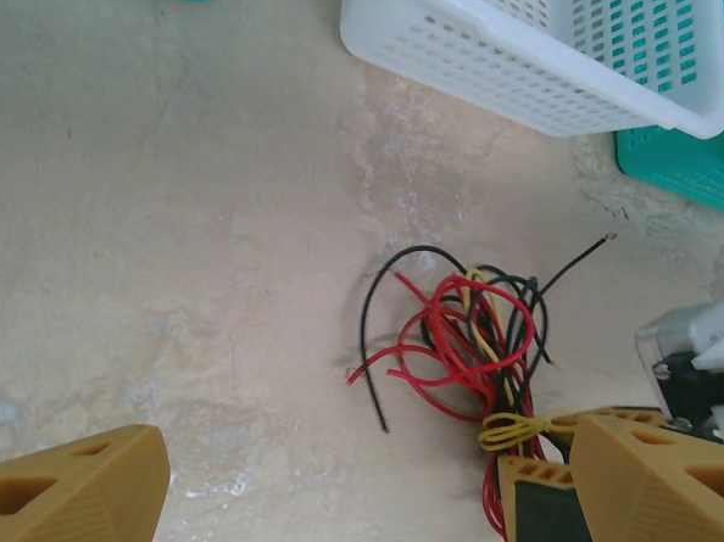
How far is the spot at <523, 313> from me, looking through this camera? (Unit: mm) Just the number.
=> 287
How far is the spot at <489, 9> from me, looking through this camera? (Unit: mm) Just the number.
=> 200
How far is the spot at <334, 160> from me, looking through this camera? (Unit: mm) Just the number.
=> 276
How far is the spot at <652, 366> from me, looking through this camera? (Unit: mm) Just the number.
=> 179
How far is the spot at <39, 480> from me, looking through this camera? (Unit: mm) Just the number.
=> 72
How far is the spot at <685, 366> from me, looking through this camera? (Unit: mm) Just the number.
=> 169
